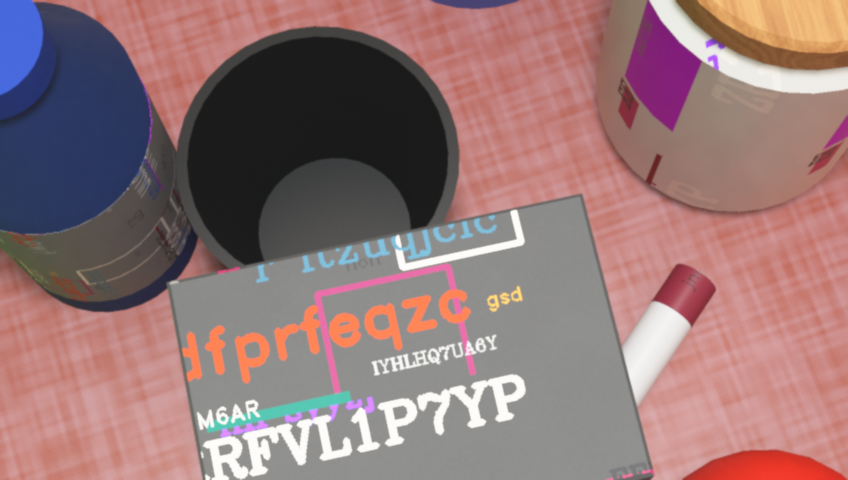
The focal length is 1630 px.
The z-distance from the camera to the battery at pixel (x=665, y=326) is 48.1 cm.
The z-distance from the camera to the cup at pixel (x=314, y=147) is 49.9 cm.
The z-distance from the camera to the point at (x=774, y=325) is 49.5 cm.
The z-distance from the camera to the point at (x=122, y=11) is 52.5 cm.
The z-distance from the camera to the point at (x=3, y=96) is 35.9 cm.
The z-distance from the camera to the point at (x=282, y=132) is 48.3 cm.
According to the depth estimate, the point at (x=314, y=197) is 50.3 cm from the camera.
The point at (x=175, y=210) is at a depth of 46.5 cm.
